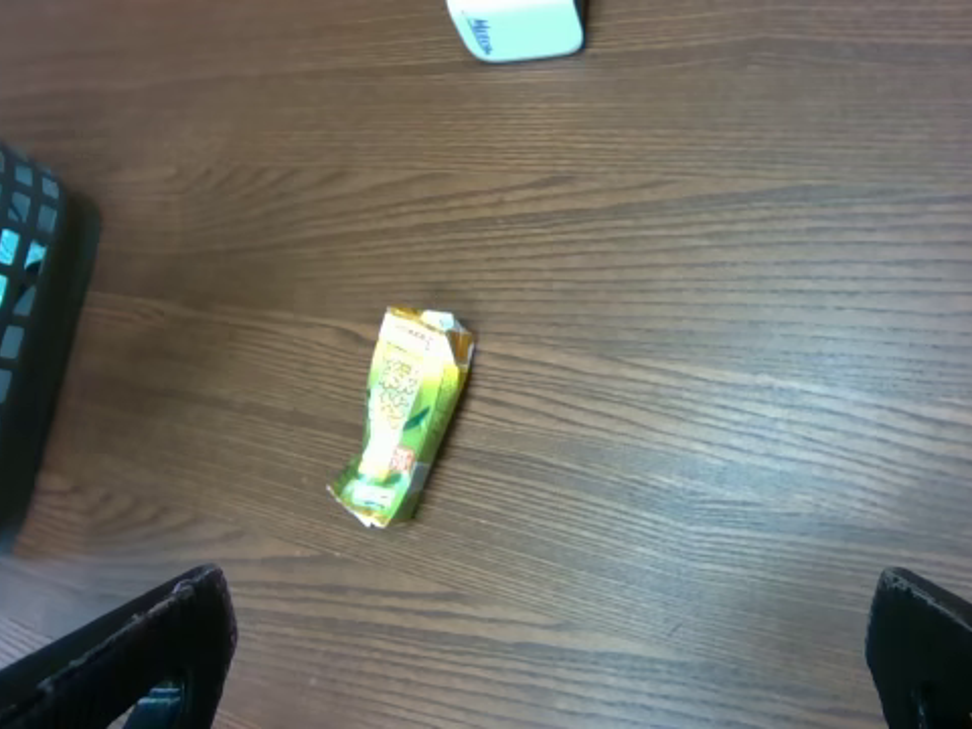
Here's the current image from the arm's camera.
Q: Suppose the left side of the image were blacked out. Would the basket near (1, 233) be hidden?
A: yes
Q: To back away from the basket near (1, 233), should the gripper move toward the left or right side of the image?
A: right
